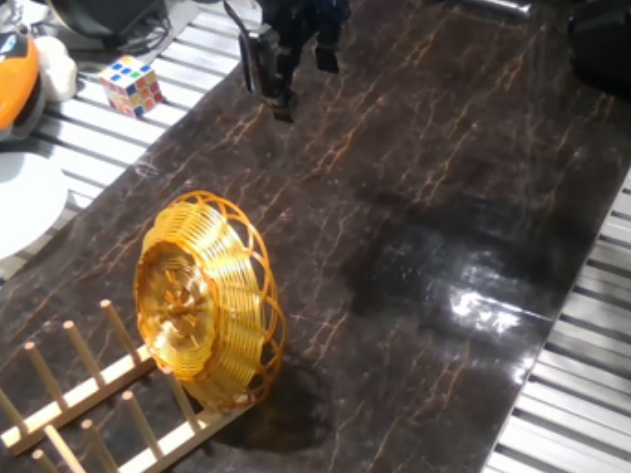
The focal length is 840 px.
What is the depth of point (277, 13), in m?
0.72
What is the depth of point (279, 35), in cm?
73.7
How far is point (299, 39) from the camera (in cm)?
75.4
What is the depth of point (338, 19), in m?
0.82
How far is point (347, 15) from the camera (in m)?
0.83
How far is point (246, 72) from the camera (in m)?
0.74
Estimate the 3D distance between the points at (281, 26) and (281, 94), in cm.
6.6
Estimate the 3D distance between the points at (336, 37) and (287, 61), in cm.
9.6
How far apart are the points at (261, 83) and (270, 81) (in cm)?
1.5
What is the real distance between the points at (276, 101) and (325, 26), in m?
0.09
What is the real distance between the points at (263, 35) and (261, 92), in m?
0.05
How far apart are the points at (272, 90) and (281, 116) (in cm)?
4.3
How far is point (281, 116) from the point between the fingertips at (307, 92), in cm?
5.6
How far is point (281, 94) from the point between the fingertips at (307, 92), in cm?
5.9
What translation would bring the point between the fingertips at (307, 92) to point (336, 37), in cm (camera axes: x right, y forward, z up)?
2.9, 0.2, 5.5
